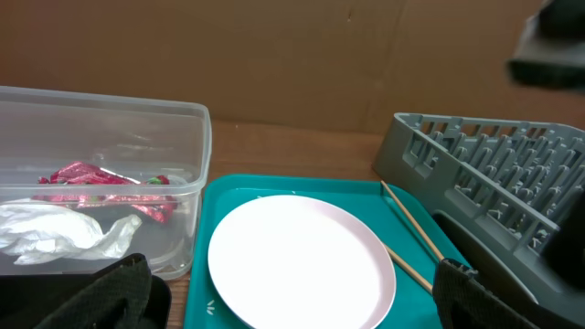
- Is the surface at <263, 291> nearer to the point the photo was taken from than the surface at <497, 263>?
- Yes
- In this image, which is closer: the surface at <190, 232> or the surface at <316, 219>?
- The surface at <190, 232>
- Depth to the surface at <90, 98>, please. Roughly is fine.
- 334 millimetres
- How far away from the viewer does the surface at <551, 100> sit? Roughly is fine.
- 714 millimetres
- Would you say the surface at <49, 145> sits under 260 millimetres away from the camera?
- No
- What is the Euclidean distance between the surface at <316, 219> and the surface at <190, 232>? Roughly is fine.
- 156 millimetres
